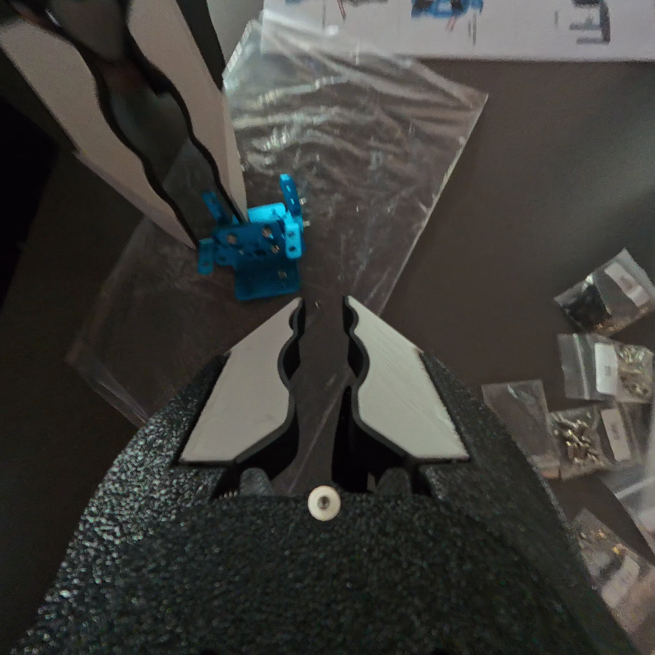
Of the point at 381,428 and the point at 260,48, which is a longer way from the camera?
the point at 260,48
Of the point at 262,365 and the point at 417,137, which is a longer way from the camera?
the point at 417,137
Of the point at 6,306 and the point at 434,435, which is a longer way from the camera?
the point at 6,306
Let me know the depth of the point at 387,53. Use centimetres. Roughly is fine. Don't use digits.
twenty centimetres
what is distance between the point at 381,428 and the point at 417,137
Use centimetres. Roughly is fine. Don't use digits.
twenty-one centimetres
